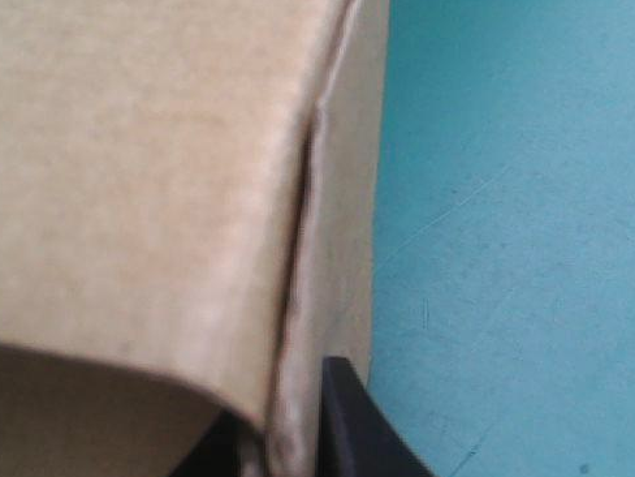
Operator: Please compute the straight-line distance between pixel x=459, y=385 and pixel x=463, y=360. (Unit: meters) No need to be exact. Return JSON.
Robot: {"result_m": 0.01}
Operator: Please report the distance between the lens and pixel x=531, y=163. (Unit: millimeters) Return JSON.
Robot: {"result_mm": 266}
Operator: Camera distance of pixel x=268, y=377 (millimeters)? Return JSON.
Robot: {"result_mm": 93}
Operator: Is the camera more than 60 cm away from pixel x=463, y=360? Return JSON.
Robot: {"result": false}
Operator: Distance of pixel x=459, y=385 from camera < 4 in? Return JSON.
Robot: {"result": false}
